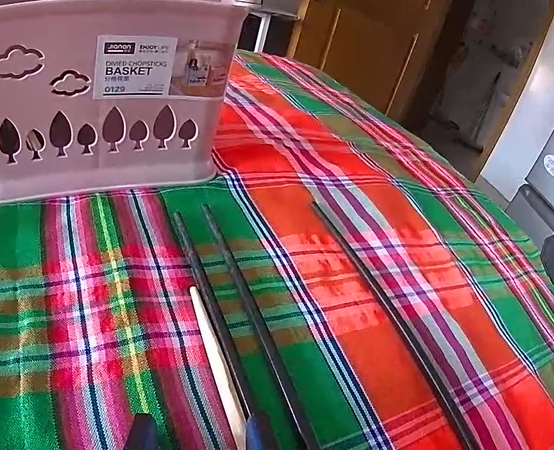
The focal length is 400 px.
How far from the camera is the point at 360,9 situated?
1.336 meters

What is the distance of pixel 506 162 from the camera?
2.501m

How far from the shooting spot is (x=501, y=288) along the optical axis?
25.7 cm

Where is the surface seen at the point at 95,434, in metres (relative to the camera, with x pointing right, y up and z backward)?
(-0.058, -0.066, -0.104)

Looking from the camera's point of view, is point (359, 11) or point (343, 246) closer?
point (343, 246)

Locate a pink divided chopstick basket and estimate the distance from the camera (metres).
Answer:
[93, 93], 0.176 metres

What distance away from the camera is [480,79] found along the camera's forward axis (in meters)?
3.316

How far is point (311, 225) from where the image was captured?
23.2cm

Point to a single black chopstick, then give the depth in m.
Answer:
(427, 361), 0.175 m

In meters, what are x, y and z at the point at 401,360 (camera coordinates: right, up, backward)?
(0.060, -0.060, -0.171)

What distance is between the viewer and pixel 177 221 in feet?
0.646

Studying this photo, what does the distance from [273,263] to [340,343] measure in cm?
5.2

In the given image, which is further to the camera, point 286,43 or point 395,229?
point 286,43

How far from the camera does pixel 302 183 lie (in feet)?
0.866

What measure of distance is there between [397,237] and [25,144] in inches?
8.86

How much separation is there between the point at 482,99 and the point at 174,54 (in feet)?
13.692

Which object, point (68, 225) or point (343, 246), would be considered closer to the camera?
point (68, 225)

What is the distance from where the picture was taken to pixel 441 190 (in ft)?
1.133

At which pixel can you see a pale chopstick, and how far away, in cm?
[215, 360], 14.2 cm

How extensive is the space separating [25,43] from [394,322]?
222 millimetres
